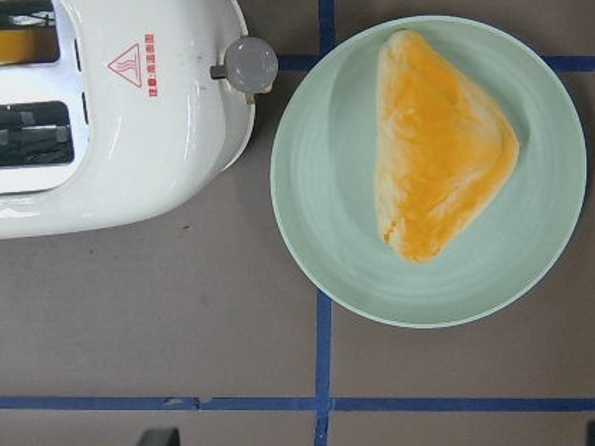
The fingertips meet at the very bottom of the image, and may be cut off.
finger alignment to the red triangle sticker near [128, 65] = Left by 9.4 centimetres and up by 10.2 centimetres
the red triangle sticker near [128, 65] z-depth = 26.9 centimetres
